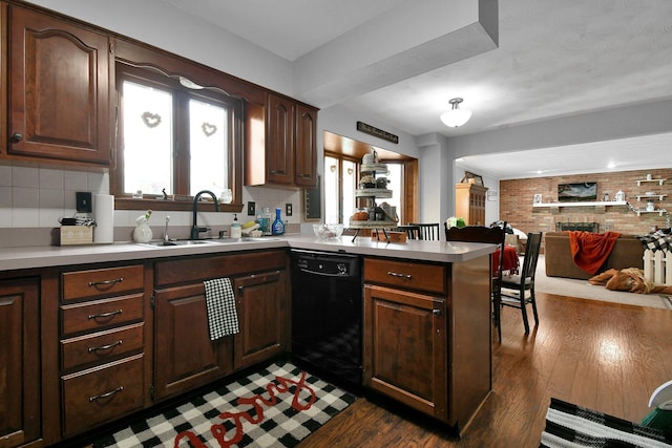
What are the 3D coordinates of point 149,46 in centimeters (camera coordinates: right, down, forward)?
(-124, -118, 213)

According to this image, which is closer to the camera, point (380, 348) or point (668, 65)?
point (380, 348)

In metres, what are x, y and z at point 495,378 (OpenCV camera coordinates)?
(1.10, 1.06, 2.20)

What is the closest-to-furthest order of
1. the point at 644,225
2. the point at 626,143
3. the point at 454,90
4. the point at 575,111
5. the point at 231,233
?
the point at 231,233 → the point at 454,90 → the point at 575,111 → the point at 626,143 → the point at 644,225

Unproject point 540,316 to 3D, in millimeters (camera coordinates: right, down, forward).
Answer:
(2319, 1049, 3627)

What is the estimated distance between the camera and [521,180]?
1094 cm

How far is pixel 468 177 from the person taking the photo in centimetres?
850

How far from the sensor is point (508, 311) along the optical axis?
3.90 metres

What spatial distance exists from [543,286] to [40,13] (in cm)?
640

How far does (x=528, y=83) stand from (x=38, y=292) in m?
4.40

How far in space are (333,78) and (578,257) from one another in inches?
221

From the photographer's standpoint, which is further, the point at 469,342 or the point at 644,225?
the point at 644,225

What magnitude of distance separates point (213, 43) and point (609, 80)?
13.0 ft

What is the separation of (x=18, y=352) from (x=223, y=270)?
37.4 inches

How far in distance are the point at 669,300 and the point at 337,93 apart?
16.8 feet

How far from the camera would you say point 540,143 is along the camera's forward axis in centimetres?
478

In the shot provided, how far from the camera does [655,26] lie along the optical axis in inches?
98.1

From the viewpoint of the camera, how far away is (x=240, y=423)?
168 cm

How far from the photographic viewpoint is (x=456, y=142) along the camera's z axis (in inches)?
221

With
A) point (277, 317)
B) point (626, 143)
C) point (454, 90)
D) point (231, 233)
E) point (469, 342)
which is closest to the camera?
point (469, 342)

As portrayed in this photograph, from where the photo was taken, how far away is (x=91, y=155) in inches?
73.0

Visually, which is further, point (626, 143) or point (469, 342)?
point (626, 143)

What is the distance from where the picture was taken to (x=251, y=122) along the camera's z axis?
2.90 meters
